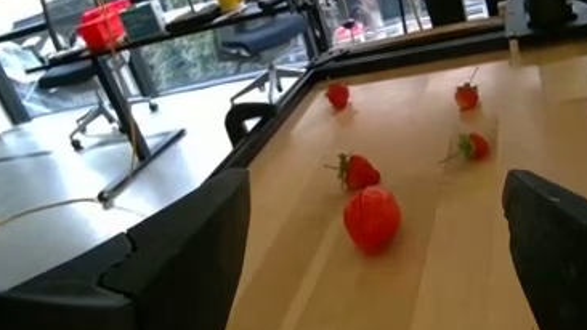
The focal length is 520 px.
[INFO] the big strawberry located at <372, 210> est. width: 0.045 meters.
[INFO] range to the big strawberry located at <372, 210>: 0.403 meters.
